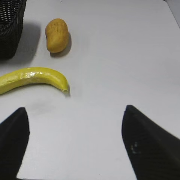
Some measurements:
Input: Left or right: where is the orange-yellow fruit near (56,35) relative to the jaws?
Output: left
Input: How far does the arm still need to advance before the fingertips are even with the banana near (26,79)?
Output: 24.6 cm
Input: how far ahead along the gripper direction is the orange-yellow fruit near (56,35)
Output: 33.7 cm
Input: In which direction and by how much should the end effector translate sideways to align with the banana near (26,79)?
Output: 9.7 cm to the left
